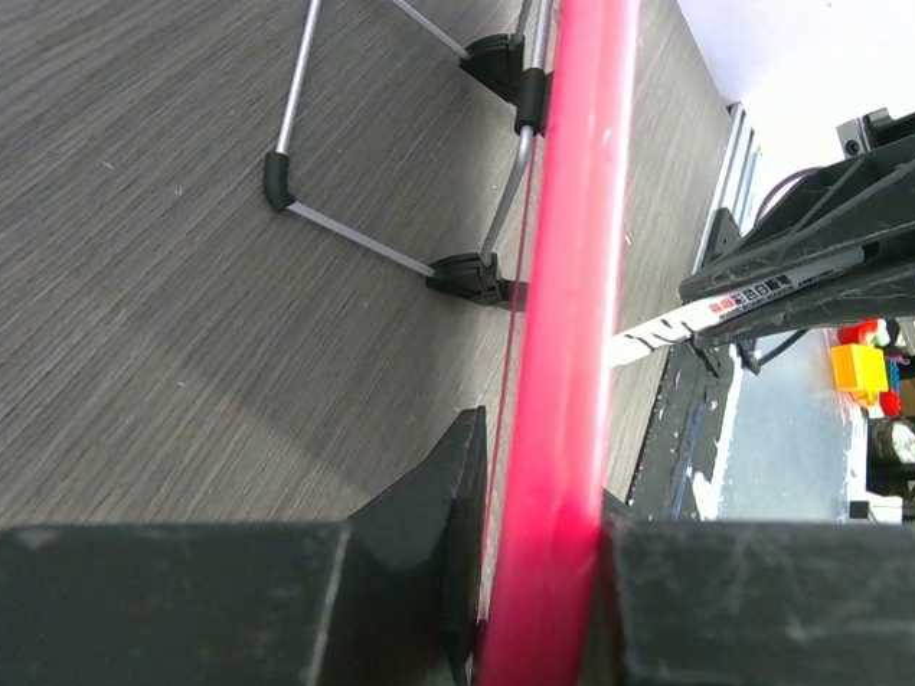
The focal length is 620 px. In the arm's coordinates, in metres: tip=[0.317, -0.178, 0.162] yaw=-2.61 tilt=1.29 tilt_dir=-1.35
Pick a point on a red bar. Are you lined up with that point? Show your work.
Red bar: at (561, 421)
Going straight down, the gripper lands at: (231, 464)
Error right in the image ≈ -0.057 m, after correcting for the viewing angle (in raw pixels, the point is right of the landing spot)
Error up in the image ≈ -0.014 m, after correcting for the viewing angle (in raw pixels, the point is above the landing spot)
Image right, in the arm's axes = (cos(yaw), sin(yaw)) = (cos(-2.61), sin(-2.61)) = (-0.862, -0.507)
Image up, in the arm's axes = (-sin(yaw), cos(yaw)) = (0.507, -0.862)
Move = error right * image right + error up * image up = -0.057 * (-0.862, -0.507) + (-0.014) * (0.507, -0.862) = (0.042, 0.041) m
Goal = tip + move = (0.317, -0.178) + (0.042, 0.041) = (0.359, -0.137) m
Length of the move = sqrt(0.042^2 + 0.041^2) = 0.059 m
Lined up (within 0.02 m)? 0.059 >= 0.02, so no
